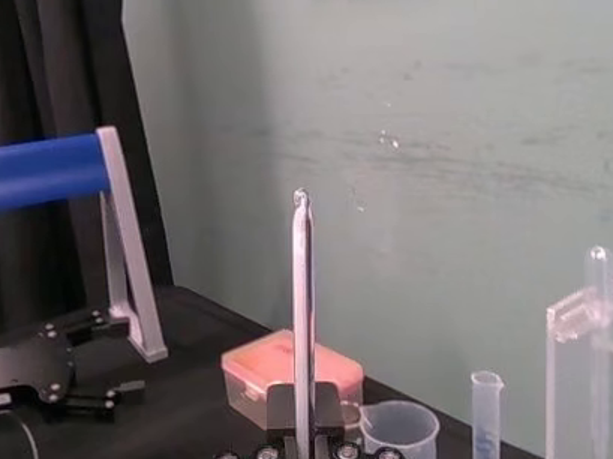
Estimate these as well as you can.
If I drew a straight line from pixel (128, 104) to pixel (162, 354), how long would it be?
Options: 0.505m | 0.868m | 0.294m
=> 0.505m
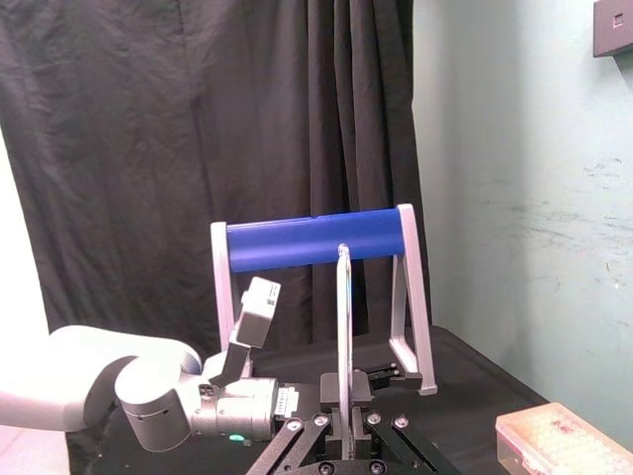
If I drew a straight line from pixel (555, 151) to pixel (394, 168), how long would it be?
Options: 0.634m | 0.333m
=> 0.333m
